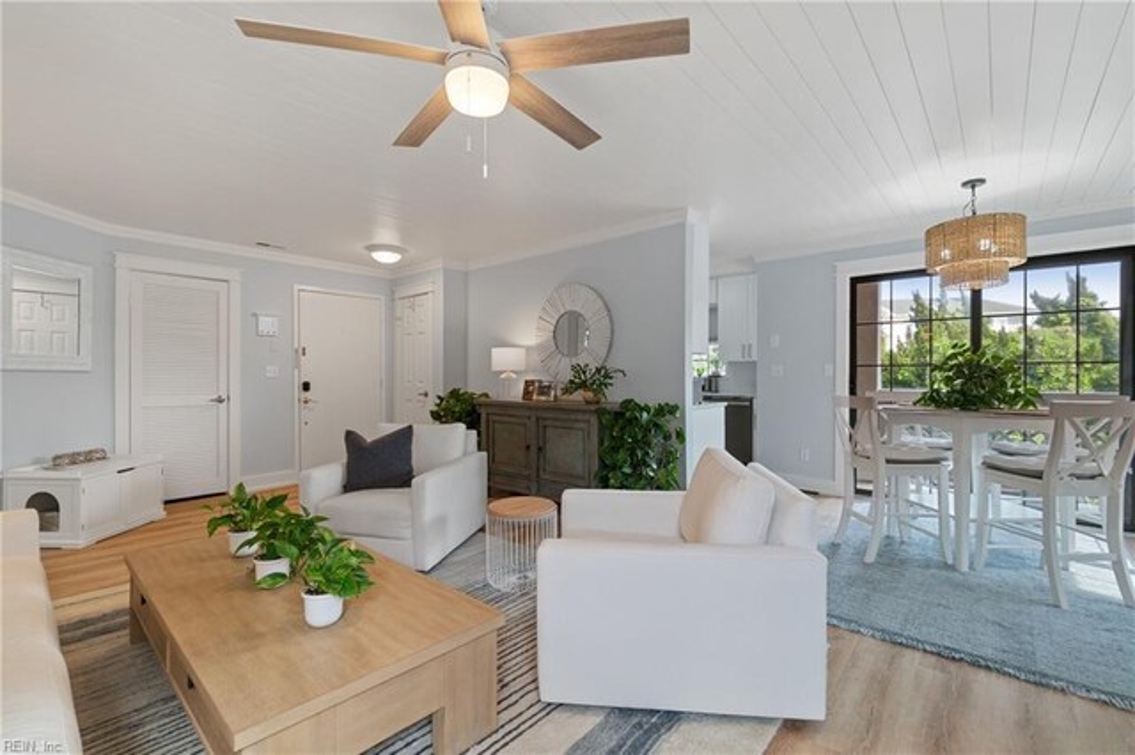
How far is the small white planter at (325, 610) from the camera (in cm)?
146.2
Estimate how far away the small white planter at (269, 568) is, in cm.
172.8
